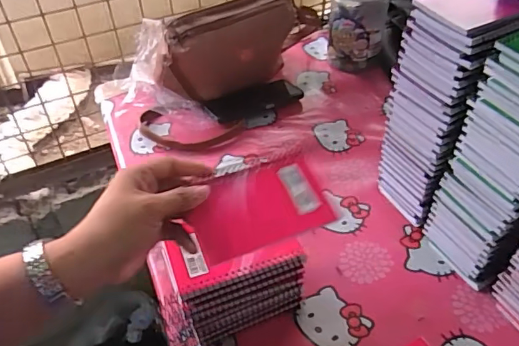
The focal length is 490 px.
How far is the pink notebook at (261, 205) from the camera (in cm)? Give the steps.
Edges: (189, 228), (318, 184)
True size ≈ 12.6 cm
Size in the image = √((318 − 189)² + (228 − 184)²) = 136 px
Depth = focal length × true size ÷ size in the image = 490 × 12.6 ÷ 136 = 45.4 cm
